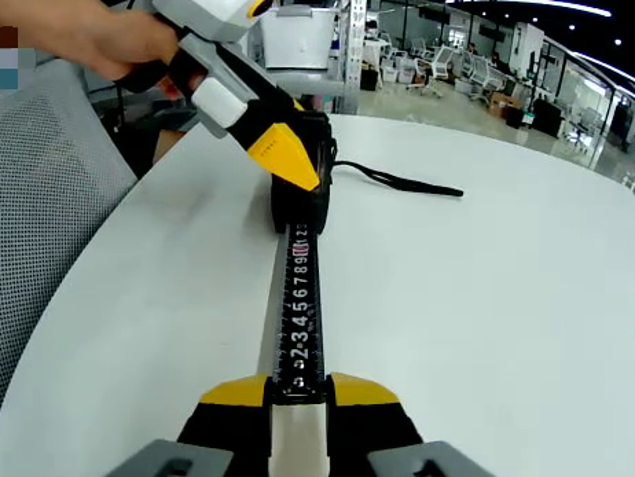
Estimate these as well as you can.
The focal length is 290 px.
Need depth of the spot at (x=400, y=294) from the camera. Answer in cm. 19.9 centimetres
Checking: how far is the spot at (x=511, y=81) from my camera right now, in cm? 339.3 centimetres
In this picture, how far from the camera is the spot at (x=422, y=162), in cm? 35.8 centimetres
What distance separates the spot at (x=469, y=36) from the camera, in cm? 407.5 centimetres
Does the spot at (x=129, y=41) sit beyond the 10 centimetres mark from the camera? yep
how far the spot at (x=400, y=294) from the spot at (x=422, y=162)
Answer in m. 0.226 metres
